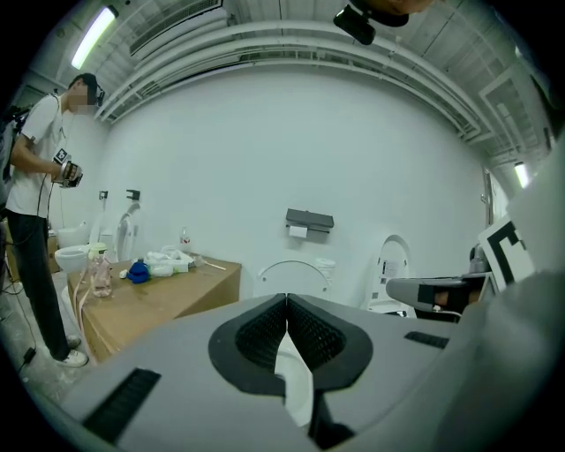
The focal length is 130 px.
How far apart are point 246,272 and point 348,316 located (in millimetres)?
918

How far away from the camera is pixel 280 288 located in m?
0.572

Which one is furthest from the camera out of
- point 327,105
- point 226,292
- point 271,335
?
point 327,105

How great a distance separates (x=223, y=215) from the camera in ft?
2.928

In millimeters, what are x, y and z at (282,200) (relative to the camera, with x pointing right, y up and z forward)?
(-7, 170, 864)

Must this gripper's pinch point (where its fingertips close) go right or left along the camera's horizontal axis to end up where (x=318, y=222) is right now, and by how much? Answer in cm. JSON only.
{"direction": "right", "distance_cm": 19.4}

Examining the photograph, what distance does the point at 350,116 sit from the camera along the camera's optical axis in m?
0.821

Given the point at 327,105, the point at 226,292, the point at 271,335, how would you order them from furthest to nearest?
the point at 327,105, the point at 226,292, the point at 271,335

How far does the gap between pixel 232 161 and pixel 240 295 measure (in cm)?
99.2

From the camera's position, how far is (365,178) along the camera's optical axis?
826 mm

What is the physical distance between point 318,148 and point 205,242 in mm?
1062

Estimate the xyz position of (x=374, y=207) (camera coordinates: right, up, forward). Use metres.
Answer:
(0.636, 0.138, 0.826)

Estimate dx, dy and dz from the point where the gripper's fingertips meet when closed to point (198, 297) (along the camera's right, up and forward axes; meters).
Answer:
(-0.349, -0.228, 0.331)

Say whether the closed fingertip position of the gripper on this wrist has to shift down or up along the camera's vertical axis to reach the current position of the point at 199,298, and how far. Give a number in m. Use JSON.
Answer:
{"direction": "down", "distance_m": 0.230}

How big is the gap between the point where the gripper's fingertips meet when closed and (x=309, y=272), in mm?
496

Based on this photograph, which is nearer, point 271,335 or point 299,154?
point 271,335

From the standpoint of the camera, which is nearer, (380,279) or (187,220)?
(380,279)

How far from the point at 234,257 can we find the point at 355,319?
3.059 ft

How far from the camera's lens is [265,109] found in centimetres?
86.1

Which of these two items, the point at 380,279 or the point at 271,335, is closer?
the point at 271,335

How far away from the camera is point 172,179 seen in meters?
0.927

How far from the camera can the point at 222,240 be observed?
896mm

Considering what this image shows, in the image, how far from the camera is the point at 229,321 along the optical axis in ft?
0.205

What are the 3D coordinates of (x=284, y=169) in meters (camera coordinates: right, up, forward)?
(0.005, 0.384, 0.860)

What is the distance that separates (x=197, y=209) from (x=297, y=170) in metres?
0.795

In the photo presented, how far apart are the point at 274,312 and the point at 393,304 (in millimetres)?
1074

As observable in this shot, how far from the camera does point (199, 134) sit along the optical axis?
2.970 ft
